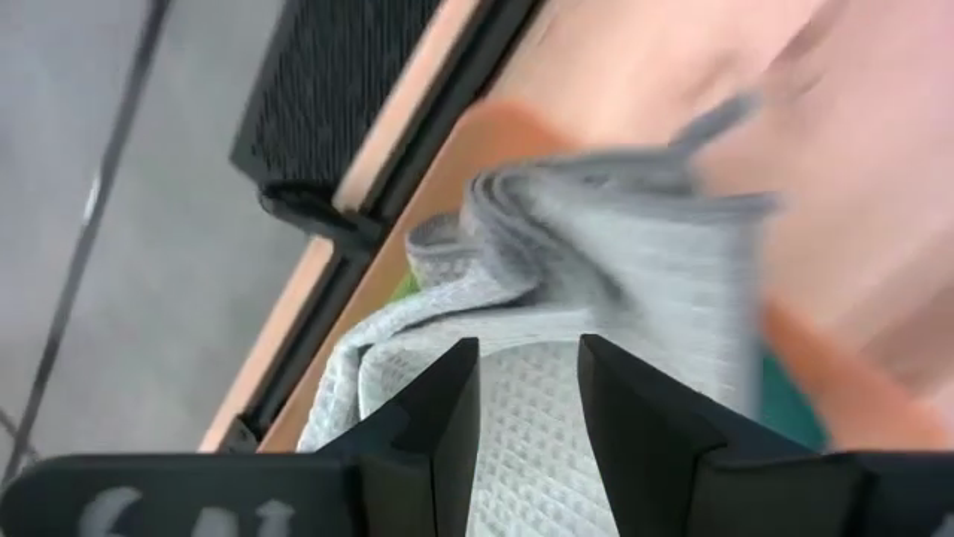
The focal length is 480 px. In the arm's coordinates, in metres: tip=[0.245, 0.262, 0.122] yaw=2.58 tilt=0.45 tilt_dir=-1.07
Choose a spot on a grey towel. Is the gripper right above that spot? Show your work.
Grey towel: at (598, 284)
Spot straight below the gripper: (577, 310)
Offset right in the picture ~ 0.007 m
Offset up in the picture ~ 0.009 m
Picture right, in the arm's axes = (cos(yaw), sin(yaw)) = (cos(2.58), sin(2.58)) = (-0.846, 0.533)
Picture up, in the arm's axes = (-sin(yaw), cos(yaw)) = (-0.533, -0.846)
Move = offset right * picture right + offset up * picture up = 0.007 * (-0.846, 0.533) + 0.009 * (-0.533, -0.846) = (-0.011, -0.004) m
New position = tip + move = (0.245, 0.262) + (-0.011, -0.004) = (0.234, 0.258) m
Length of the move = sqrt((-0.011)**2 + (-0.004)**2) = 0.012 m
Lined up (within 0.02 m)? 0.012 < 0.02, so yes
